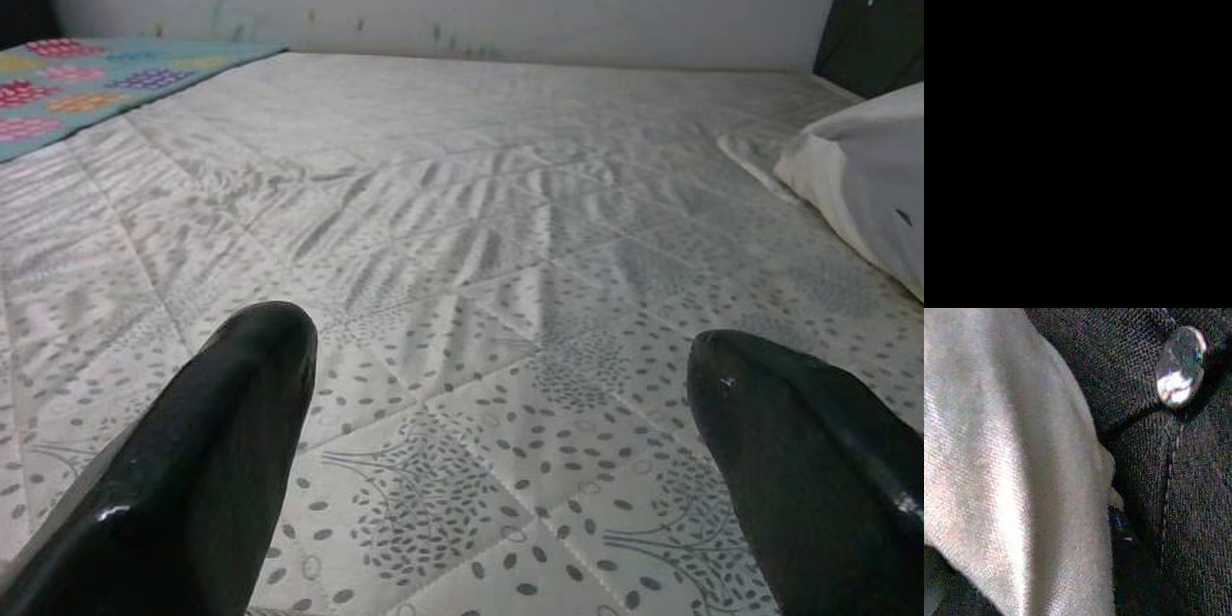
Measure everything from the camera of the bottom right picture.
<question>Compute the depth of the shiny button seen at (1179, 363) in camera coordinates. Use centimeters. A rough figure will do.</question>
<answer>8 cm.</answer>
